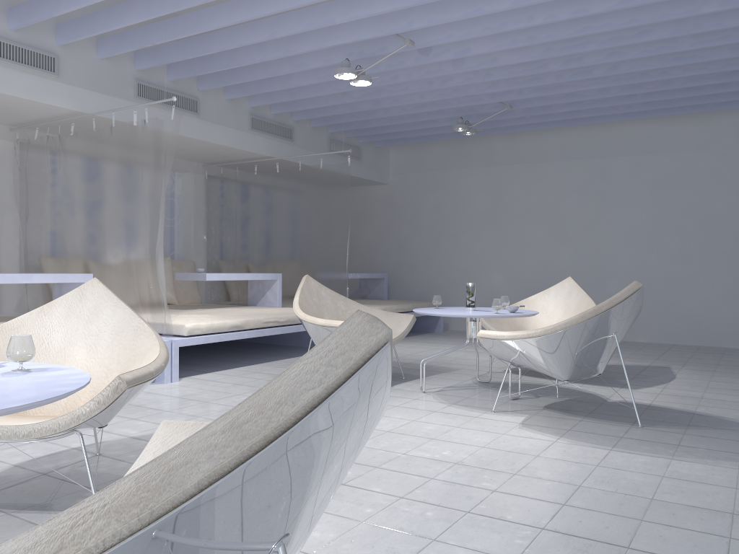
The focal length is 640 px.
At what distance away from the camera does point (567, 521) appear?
6.75 ft

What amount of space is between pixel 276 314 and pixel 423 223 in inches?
146

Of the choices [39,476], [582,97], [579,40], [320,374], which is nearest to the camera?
[320,374]

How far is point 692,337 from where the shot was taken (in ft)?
23.1

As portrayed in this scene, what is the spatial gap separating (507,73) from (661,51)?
121cm

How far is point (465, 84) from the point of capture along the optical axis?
5.68 metres

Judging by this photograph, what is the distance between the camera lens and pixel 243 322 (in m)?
5.06

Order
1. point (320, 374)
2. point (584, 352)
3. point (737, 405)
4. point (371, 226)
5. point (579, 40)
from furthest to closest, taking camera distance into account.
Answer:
point (371, 226), point (579, 40), point (737, 405), point (584, 352), point (320, 374)

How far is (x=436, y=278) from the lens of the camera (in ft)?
28.4

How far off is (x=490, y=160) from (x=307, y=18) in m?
4.32

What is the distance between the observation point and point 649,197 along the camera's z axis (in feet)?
23.8

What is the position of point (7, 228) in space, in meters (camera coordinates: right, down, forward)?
(-3.10, -0.42, 5.48)

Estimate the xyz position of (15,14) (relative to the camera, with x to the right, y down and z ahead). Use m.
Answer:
(-2.45, -1.82, 4.42)

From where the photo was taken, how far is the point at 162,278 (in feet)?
14.7

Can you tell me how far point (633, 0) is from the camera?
13.0 feet

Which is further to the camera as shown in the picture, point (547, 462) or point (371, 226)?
point (371, 226)

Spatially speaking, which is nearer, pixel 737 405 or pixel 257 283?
pixel 737 405

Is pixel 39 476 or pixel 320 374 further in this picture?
pixel 39 476

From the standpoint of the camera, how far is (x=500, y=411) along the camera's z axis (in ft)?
12.0

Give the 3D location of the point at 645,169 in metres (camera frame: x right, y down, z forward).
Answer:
(3.14, -1.23, 7.27)

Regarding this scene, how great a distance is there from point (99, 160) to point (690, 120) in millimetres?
6040

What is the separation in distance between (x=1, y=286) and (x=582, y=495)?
199 inches

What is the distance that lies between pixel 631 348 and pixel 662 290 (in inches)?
36.9
